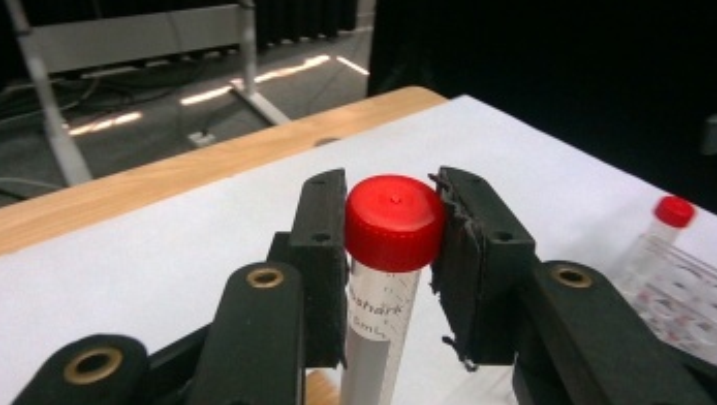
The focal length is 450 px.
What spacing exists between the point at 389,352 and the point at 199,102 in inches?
75.94

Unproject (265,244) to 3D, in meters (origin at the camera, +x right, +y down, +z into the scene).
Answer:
(-0.083, 0.038, 0.400)

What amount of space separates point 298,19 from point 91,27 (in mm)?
1198

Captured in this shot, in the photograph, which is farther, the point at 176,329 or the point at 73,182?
the point at 73,182

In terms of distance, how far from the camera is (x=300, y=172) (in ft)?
1.62

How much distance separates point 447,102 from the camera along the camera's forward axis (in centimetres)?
66.5

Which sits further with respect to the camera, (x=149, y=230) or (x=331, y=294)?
(x=149, y=230)

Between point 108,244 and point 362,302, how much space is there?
1.166ft

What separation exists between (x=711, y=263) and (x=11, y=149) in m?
1.89

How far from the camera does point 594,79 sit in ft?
3.51

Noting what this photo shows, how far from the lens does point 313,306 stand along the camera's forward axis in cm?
7.6

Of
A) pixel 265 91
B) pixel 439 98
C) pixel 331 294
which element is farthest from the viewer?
pixel 265 91

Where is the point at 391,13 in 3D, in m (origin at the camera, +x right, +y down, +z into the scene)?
(0.113, -0.651, 1.530)

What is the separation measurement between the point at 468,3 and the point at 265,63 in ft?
3.97

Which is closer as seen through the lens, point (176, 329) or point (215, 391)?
point (215, 391)

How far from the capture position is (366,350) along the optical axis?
0.11 m

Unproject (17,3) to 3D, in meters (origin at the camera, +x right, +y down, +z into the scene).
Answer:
(-0.993, -0.580, 1.263)

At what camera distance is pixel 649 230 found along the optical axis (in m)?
0.30

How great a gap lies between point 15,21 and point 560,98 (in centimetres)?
156.5

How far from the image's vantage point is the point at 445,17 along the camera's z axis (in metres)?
1.45

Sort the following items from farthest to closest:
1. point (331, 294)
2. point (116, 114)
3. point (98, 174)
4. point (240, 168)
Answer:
1. point (116, 114)
2. point (98, 174)
3. point (240, 168)
4. point (331, 294)

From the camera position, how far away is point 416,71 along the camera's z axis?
1624mm

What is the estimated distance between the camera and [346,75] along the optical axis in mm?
2217
